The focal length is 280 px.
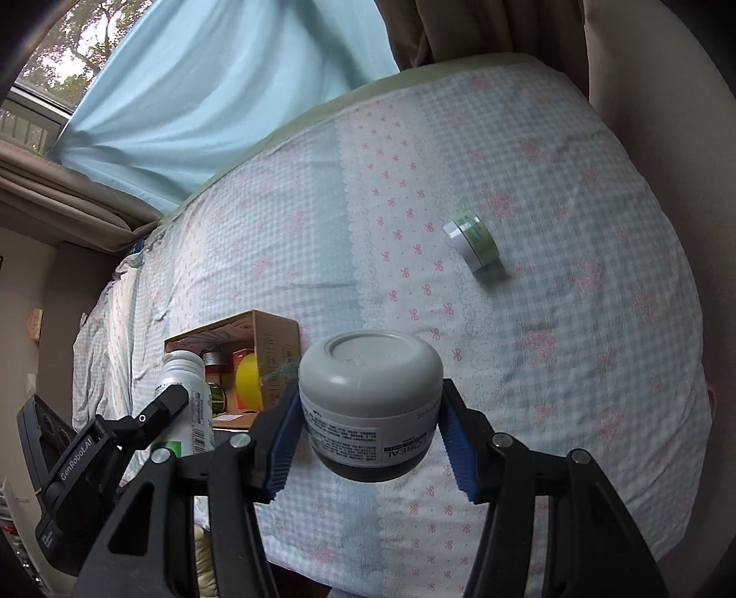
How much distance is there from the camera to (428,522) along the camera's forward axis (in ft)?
0.94

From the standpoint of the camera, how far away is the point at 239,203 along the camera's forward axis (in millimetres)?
573

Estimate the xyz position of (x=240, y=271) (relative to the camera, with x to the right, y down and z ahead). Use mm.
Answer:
(-260, -86, 524)

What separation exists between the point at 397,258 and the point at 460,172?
0.526 feet

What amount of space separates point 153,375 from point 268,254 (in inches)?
22.27

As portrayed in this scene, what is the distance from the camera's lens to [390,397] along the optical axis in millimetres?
77

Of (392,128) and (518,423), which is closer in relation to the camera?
(518,423)

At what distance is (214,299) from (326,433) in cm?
57.7

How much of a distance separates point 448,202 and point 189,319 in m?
0.62

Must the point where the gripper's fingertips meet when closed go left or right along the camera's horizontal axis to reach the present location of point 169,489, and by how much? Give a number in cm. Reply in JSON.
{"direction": "left", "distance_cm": 5.3}

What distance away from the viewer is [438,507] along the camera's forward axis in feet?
0.94

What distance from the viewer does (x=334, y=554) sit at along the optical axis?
0.33 metres

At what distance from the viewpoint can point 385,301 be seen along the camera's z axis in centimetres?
37.6

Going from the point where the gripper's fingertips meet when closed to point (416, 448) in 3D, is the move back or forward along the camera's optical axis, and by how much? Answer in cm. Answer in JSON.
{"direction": "back", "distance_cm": 4.5}

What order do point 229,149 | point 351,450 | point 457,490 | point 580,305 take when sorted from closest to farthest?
point 351,450 < point 580,305 < point 457,490 < point 229,149

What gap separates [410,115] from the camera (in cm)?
40.9

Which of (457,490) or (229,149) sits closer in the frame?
(457,490)

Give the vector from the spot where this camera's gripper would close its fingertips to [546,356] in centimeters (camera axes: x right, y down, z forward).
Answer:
(20.0, 1.2, 14.4)

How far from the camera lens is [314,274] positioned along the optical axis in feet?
1.42

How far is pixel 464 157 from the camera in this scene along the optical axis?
356 millimetres

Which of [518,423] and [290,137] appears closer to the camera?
[518,423]

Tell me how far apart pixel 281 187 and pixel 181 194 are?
33.40 inches

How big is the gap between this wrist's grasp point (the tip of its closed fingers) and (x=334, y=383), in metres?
0.05

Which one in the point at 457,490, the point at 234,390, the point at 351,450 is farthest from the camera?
the point at 234,390

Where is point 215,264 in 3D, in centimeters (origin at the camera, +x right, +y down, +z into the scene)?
(-35.4, -11.3, 57.4)

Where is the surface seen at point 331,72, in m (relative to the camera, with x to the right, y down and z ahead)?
(-0.111, -0.706, 0.599)

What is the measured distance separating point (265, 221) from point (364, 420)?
533mm
